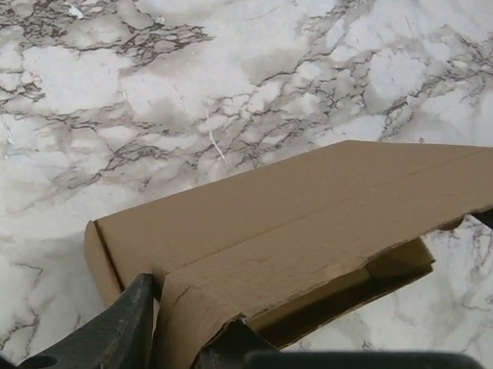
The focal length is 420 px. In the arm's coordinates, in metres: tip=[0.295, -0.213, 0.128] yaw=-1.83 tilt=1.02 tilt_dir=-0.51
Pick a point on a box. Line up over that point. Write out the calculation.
Box: pixel (280, 244)
Where the gripper would land: (172, 282)
Offset right in the image ≈ 0.028 m
Offset up in the image ≈ 0.013 m
Image right, in the arm's axes = (cos(yaw), sin(yaw)) = (cos(-1.83), sin(-1.83)) = (-0.256, -0.967)
Image up, in the arm's axes = (-sin(yaw), cos(yaw)) = (0.967, -0.256)
Move = offset right × image right + offset up × image up = 0.028 × (-0.256, -0.967) + 0.013 × (0.967, -0.256) = (0.005, -0.030) m
Goal = tip + move = (0.295, -0.213) + (0.005, -0.030) = (0.300, -0.243) m
Length of the move = √(0.005² + (-0.030)²) = 0.030 m
Already lined up (within 0.02 m)? 0.030 ≥ 0.02, so no
